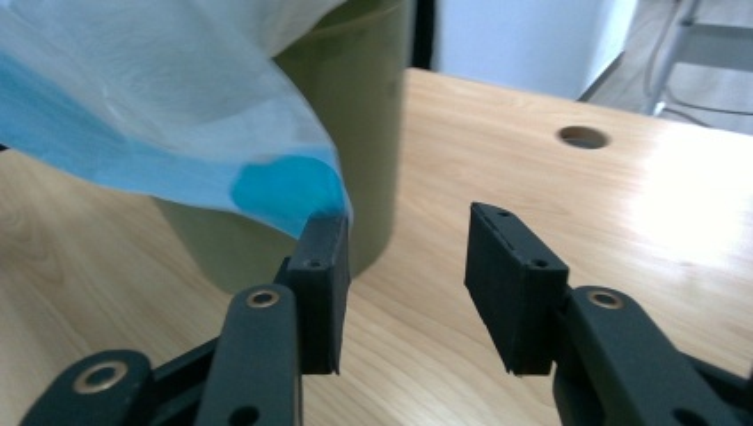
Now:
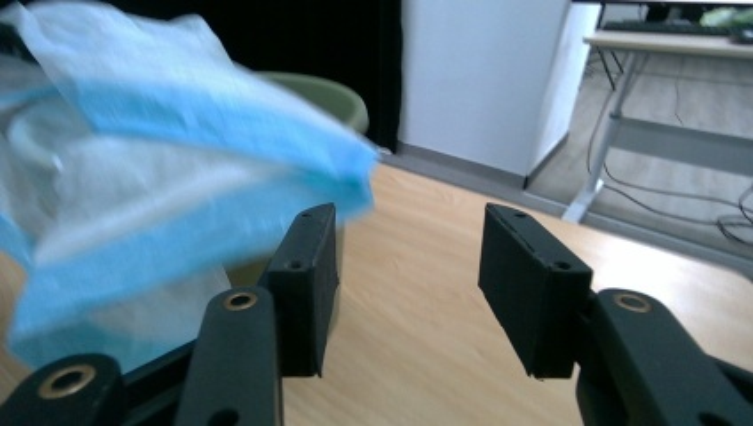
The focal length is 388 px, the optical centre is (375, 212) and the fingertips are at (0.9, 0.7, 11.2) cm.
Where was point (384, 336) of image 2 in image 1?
[451, 245]
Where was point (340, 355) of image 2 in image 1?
[400, 267]
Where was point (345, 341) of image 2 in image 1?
[404, 251]
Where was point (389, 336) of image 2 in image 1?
[457, 245]
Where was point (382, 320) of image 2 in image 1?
[447, 228]
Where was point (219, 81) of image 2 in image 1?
out of view
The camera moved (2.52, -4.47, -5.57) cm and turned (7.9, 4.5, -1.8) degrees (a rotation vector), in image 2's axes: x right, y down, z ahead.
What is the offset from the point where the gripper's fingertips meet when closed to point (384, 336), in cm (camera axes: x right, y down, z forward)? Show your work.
Same point in image 1: (451, 245)
Lens distortion: small
Without the rotation = (451, 245) rotated by (-7.9, -4.5, 1.8) degrees = (419, 301)
Disparity in x = 419 − 384 = 35 px
Pixels from centre = 419 − 375 = 44 px
Depth = (focal length × move right − pixels from centre × move ahead) ÷ disparity = (388 × 2.52 − 44 × (-5.57)) ÷ 35 = (977.76 − (-245.08)) ÷ 35 = 1222.84 ÷ 35 = 34.9 cm
Right of the camera = (x − centre x) × depth ÷ focal length = (384 − 375) × 34.9 ÷ 388 = 0.8 cm
Down from the camera = (y − centre y) × depth ÷ focal length = (336 − 212) × 34.9 ÷ 388 = 11.2 cm
Offset = (right, down, depth) − fingertips = (0.8, 11.2, 34.9) − (0.9, 0.7, 11.2) = (-0.1, 10.5, 23.7) cm
If I closed now, would that point be between the fingertips? no
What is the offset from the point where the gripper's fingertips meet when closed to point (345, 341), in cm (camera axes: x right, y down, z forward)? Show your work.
Same point in image 1: (404, 251)
Lens distortion: small
Without the rotation = (404, 251) rotated by (-7.9, -4.5, 1.8) degrees = (372, 306)
Disparity in y = 306 − 341 = -35 px
Pixels from centre = 306 − 212 = 94 px
Depth = (focal length × move down − pixels from centre × move ahead) ÷ disparity = (388 × (-4.47) − 94 × (-5.57)) ÷ (-35) = (-1734.36 − (-523.58)) ÷ (-35) = -1210.78 ÷ (-35) = 34.6 cm
Right of the camera = (x − centre x) × depth ÷ focal length = (345 − 375) × 34.6 ÷ 388 = -2.7 cm
Down from the camera = (y − centre y) × depth ÷ focal length = (341 − 212) × 34.6 ÷ 388 = 11.5 cm
Offset = (right, down, depth) − fingertips = (-2.7, 11.5, 34.6) − (0.9, 0.7, 11.2) = (-3.6, 10.8, 23.4) cm
If I closed now, would that point be between the fingertips? no
